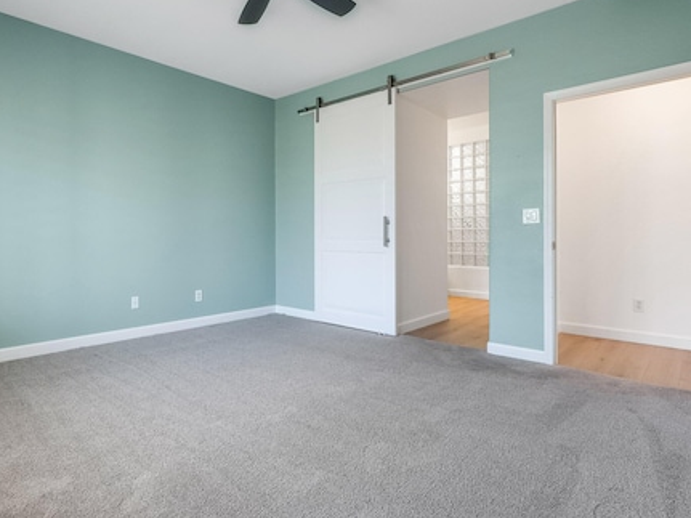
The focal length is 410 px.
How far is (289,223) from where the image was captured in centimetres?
508

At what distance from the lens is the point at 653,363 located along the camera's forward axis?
351 cm

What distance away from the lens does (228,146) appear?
4.61 meters

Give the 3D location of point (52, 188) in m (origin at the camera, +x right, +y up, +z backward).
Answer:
(-2.47, 0.59, -3.21)

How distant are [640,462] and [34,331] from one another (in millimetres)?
4000

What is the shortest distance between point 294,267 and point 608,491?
381cm

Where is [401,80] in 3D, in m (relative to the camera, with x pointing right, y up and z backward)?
(0.52, 1.74, -4.02)

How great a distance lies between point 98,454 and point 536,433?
207 cm

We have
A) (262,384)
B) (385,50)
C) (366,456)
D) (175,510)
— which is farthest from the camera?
(385,50)

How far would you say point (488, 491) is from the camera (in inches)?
65.2

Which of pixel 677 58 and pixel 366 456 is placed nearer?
pixel 366 456

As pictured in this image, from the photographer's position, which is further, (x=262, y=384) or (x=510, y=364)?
(x=510, y=364)

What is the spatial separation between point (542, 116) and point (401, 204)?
4.98 feet

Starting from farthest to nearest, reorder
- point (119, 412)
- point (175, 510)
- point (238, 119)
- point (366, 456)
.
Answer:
point (238, 119) > point (119, 412) > point (366, 456) > point (175, 510)

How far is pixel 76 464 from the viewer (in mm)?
1693

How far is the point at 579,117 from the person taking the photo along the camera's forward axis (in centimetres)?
437

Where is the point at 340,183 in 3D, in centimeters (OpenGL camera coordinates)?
(-8, 85, -457)

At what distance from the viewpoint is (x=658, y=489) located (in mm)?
1732

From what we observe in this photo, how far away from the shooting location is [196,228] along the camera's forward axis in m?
4.32

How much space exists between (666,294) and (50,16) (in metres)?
5.73

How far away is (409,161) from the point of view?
14.6ft

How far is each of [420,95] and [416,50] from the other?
0.50m

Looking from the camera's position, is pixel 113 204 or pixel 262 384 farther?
pixel 113 204
